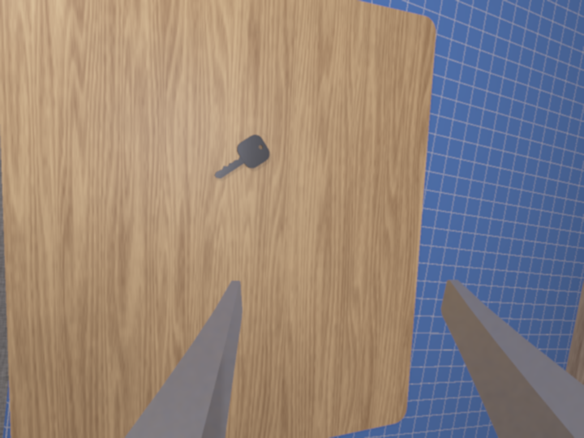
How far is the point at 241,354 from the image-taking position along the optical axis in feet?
1.265

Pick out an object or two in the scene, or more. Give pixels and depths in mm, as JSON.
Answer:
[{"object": "key", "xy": [247, 155], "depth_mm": 362}]

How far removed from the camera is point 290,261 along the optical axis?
393 mm

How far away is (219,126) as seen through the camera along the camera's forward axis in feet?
1.160

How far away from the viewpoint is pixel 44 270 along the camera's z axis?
1.041ft

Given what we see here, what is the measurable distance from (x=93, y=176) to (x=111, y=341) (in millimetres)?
146

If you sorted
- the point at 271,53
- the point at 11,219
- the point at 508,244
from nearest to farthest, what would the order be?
the point at 11,219 → the point at 271,53 → the point at 508,244

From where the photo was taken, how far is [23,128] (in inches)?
11.87

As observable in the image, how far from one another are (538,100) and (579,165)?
0.120 m

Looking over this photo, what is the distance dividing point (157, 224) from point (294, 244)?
13.4 cm

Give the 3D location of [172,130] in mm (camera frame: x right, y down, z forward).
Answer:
(-106, -78, 340)

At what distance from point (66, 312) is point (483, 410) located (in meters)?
0.520

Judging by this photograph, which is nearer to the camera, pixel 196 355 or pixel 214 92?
pixel 196 355

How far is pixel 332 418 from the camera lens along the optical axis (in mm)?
432

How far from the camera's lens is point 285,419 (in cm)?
41.1

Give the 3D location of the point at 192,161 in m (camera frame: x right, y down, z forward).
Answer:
(-0.090, -0.053, 0.349)

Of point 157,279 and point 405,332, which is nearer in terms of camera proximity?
point 157,279

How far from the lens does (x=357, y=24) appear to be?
39.0 cm
